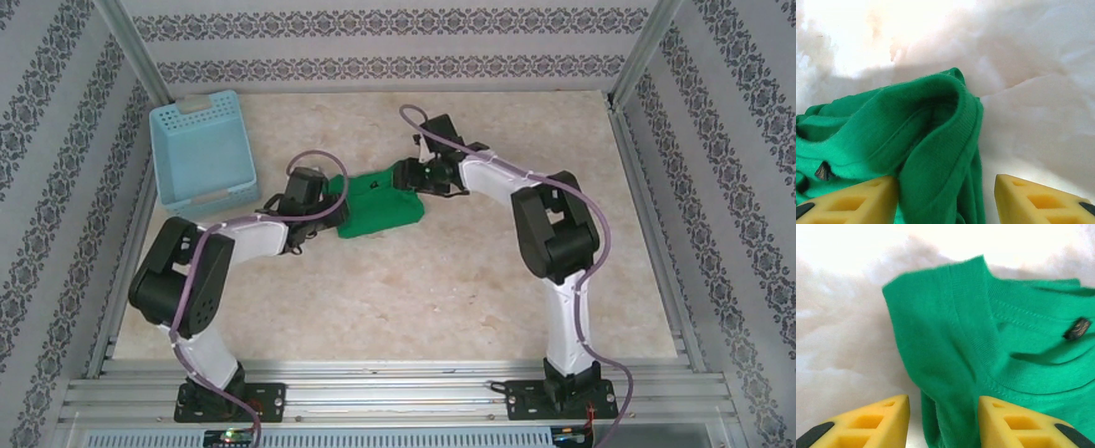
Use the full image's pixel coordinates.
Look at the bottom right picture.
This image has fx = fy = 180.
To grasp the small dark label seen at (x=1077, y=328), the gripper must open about 0.010 m.
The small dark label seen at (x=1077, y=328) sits 0.123 m from the camera.
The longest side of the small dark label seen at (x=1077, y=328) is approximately 0.019 m.
